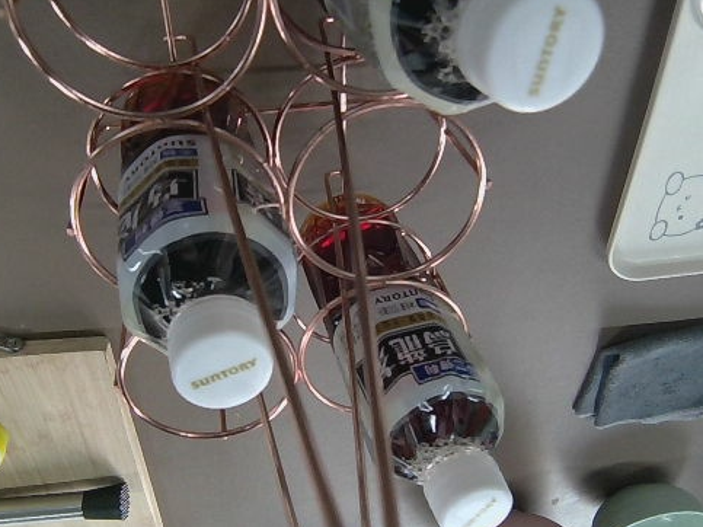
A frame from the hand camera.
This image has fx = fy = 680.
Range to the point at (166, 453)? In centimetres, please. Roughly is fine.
60 centimetres
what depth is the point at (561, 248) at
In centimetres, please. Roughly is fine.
51 centimetres
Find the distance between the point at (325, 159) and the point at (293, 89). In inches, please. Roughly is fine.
2 inches
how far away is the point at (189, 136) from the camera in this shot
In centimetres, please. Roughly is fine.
32 centimetres
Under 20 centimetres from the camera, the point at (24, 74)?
nope
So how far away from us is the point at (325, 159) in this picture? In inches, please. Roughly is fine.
17 inches
